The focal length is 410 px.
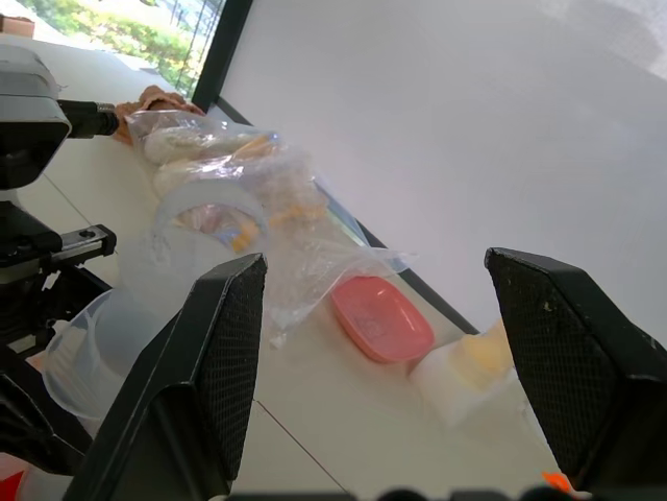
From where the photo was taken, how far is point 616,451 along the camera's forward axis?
6.2cm

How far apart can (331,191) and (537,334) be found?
69.6cm

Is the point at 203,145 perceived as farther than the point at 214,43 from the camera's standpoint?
No

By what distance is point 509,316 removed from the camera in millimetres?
92

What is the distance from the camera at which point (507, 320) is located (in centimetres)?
9.3

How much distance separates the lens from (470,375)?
1.565ft

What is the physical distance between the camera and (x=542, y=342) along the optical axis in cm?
7.6

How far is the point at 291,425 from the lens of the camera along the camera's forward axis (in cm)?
36.3

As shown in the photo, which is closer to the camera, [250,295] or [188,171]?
[250,295]

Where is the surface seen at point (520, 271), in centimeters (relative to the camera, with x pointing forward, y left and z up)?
(8.5, -4.0, -0.5)

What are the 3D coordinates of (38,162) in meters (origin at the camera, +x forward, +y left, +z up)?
(0.147, 0.105, 0.032)

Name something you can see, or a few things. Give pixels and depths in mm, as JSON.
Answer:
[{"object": "pink dish", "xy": [381, 318], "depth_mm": 543}]

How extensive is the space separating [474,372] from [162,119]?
512mm

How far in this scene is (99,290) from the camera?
0.18 m

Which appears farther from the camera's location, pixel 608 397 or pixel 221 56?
pixel 221 56

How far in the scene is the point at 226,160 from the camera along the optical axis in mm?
552

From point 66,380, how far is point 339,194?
0.66 meters

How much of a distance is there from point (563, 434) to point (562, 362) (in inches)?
0.50
